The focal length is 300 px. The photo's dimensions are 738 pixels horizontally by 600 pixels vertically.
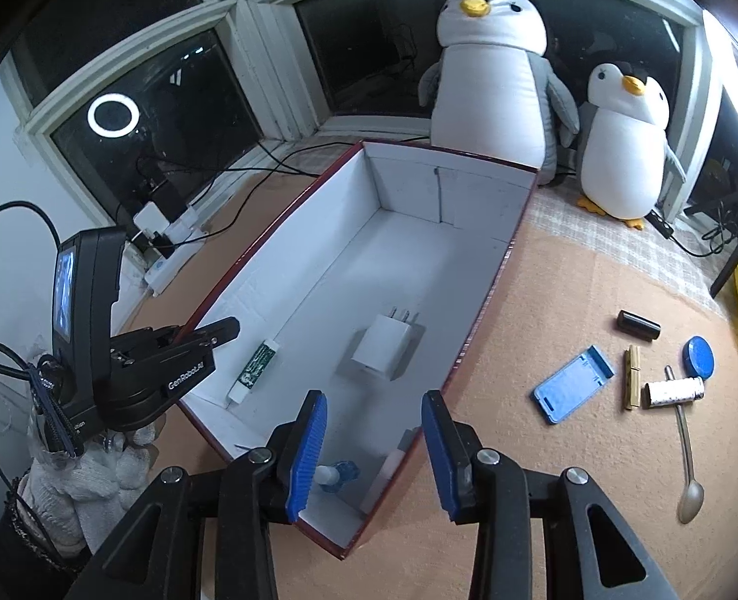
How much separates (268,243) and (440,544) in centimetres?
28.1

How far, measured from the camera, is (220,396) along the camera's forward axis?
25.4 centimetres

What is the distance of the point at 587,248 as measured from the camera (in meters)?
0.284

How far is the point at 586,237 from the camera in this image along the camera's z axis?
0.294 m

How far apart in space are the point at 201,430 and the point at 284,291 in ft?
0.534

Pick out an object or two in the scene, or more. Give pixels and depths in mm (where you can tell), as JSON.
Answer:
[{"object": "white cap", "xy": [337, 475], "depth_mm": 193}, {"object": "wooden clothespin", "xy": [632, 376], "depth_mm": 186}, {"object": "green printed label", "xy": [254, 369], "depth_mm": 270}, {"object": "pale pink tube", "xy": [394, 458]}, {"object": "flat blue plastic phone stand", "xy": [570, 383], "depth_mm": 209}, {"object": "round blue lid", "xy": [699, 356]}]

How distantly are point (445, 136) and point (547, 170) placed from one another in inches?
5.55

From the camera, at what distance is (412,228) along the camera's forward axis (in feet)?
1.145

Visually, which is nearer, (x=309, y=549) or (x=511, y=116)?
(x=309, y=549)

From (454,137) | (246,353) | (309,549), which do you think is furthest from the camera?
(454,137)

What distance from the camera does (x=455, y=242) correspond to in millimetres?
324

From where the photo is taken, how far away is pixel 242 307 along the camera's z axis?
25.0cm

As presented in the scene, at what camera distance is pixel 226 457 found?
14.2cm

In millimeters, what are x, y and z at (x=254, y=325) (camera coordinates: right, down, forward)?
(-107, 23, 270)

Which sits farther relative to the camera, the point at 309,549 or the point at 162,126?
the point at 162,126

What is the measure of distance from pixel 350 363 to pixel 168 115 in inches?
21.56

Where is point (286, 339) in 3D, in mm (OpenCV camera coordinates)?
(-84, 39, 299)

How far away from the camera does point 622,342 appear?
0.708 ft
